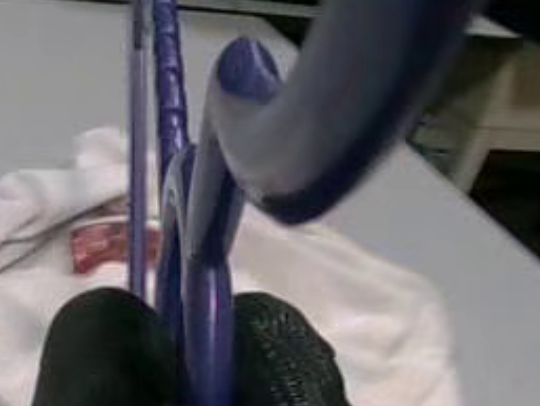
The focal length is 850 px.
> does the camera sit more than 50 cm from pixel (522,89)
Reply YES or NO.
YES
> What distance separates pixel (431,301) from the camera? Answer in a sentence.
The camera is separated from pixel (431,301) by 42.5 cm.
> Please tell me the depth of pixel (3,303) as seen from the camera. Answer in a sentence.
As far as I can tell, pixel (3,303) is 29.6 cm from the camera.
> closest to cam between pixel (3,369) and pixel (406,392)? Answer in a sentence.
When pixel (3,369) and pixel (406,392) are compared by distance to the camera, the closer is pixel (3,369).
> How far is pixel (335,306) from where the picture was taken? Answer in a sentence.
In camera coordinates, pixel (335,306) has a depth of 40.2 cm.
